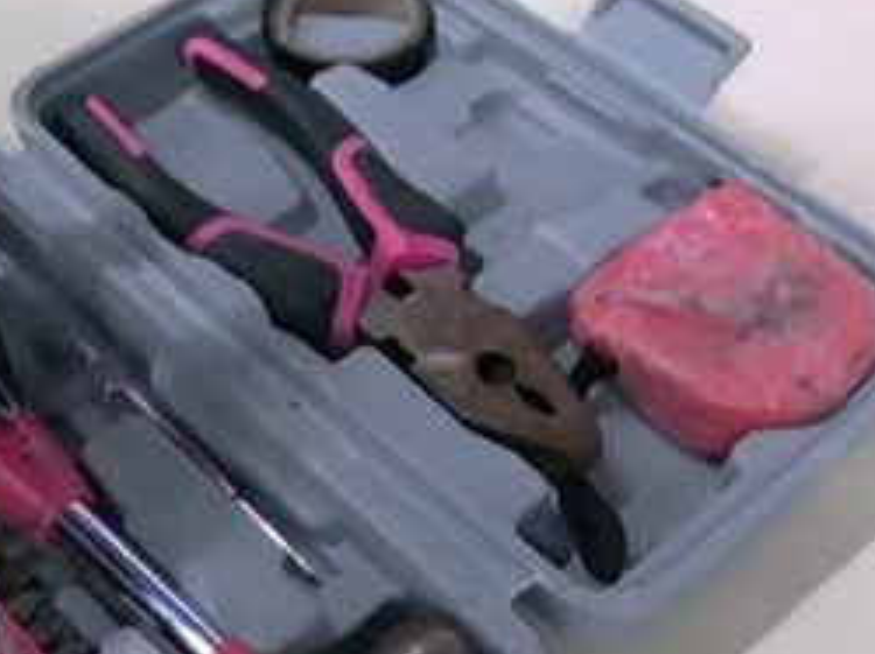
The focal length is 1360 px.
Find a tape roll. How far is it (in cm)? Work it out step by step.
Pixel: (362, 15)
Opposite edges: (264, 22), (435, 22)
Apparent span = 435 - 264 = 171 px
Actual span ≈ 4.5 cm
Depth = focal length · actual span / apparent span = 1360 · 4.5 / 171 = 35.8 cm
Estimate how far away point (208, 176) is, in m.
0.33
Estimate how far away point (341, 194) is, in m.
0.32
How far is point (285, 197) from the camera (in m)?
0.32
